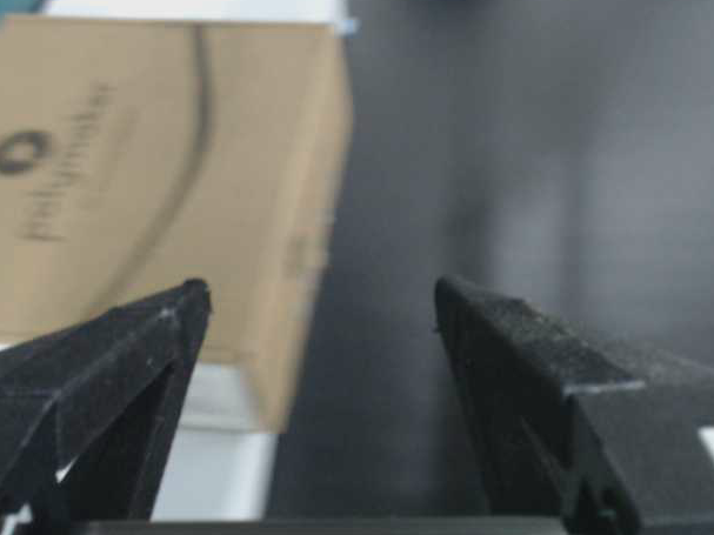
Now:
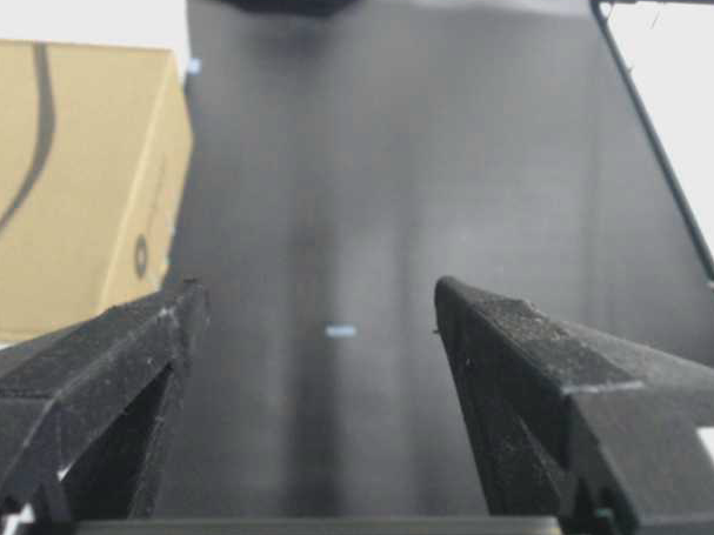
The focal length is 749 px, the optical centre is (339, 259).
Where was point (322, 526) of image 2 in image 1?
on the gripper
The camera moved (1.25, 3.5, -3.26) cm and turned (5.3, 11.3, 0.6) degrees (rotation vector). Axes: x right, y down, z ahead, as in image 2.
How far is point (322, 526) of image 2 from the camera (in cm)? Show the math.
Same point in image 1: it moves with the camera, so can't triangulate
Depth by eye ~ 8.4 cm
